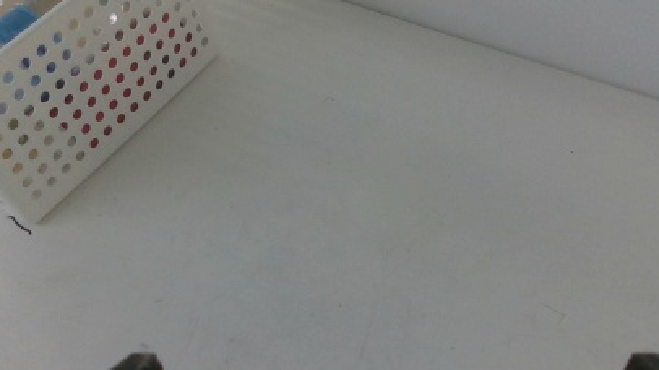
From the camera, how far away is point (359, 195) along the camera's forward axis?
1.815 ft

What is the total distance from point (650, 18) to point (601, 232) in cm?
16.5

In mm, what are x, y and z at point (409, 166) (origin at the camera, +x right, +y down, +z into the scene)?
(62, -14, 567)

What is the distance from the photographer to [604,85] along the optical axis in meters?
0.598

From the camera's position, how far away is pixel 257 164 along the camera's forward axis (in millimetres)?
590

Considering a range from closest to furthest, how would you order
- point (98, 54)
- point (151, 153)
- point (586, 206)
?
point (586, 206), point (98, 54), point (151, 153)

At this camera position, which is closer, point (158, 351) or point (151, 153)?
point (158, 351)

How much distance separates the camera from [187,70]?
66.0 centimetres

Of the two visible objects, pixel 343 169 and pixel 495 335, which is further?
pixel 343 169

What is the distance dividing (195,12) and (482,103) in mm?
255

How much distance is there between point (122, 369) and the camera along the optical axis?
0.109 meters

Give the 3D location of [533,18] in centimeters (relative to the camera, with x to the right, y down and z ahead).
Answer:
(16.5, -13.5, 60.1)

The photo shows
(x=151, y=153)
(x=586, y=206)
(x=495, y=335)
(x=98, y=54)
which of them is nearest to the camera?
(x=495, y=335)

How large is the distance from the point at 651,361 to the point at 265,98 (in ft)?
1.811

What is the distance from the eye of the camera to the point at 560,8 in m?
0.579

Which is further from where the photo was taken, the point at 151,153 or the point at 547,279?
the point at 151,153

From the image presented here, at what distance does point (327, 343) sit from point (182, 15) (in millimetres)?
311

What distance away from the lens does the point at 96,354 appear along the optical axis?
19.39 inches

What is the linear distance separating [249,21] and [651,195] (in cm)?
40.3

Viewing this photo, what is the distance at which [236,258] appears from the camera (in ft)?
1.739

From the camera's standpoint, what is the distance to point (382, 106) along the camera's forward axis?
2.024 ft

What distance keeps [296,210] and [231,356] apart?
4.98 inches

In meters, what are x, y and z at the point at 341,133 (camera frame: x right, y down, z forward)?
(0.010, -0.042, 0.601)
